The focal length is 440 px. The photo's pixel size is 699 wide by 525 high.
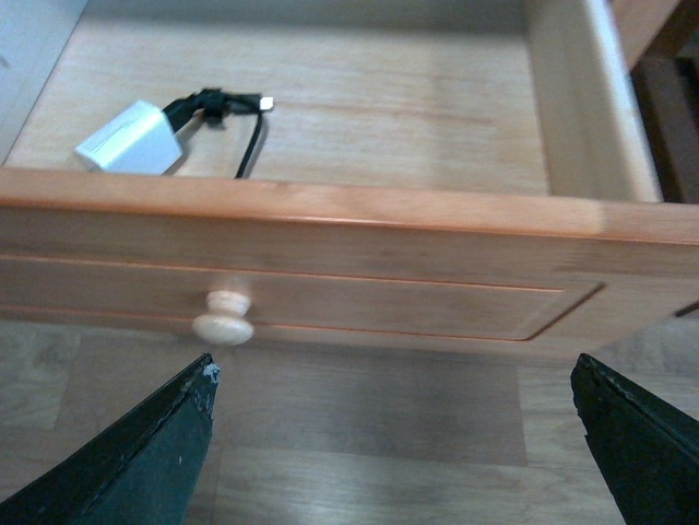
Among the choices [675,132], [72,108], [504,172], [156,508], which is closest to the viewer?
[156,508]

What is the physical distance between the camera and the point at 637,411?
0.078m

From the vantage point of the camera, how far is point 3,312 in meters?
0.243

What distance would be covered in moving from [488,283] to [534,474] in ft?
1.304

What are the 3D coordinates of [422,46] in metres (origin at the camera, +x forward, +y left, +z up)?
(0.308, -0.051, 0.158)

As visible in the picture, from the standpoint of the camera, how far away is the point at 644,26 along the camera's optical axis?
0.827ft

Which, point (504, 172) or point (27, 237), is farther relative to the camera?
point (504, 172)

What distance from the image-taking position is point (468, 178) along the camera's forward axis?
0.261 metres

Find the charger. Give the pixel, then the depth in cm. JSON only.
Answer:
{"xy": [129, 143], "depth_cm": 23.4}

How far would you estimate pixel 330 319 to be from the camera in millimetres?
212

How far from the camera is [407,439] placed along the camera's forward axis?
0.477 metres

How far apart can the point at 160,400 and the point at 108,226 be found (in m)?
0.085

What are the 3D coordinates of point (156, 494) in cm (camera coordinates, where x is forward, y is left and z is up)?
(7.5, 3.4, -3.9)

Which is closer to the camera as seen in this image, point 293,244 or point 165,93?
point 293,244

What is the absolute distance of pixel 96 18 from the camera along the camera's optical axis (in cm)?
32.6

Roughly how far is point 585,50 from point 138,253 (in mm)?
233

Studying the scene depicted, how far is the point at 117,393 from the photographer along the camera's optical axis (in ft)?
1.642

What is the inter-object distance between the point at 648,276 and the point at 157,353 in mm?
509
